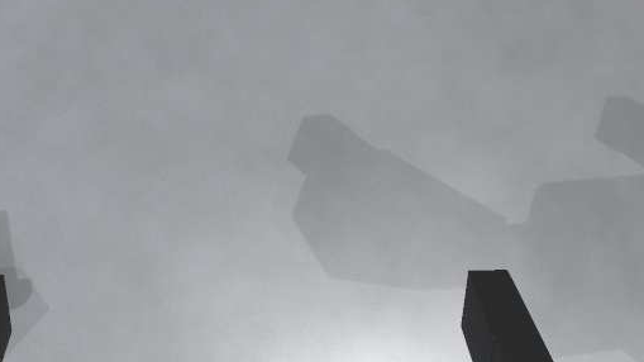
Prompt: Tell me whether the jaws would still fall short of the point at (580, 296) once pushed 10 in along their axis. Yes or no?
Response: No.

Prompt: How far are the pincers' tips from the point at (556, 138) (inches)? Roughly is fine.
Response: The distance separating the point at (556, 138) from the fingertips is 9 in.

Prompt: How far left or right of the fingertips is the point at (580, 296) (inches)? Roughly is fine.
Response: Centering the tool tip on the point at (580, 296) calls for a sideways translation of 5 in to the right.

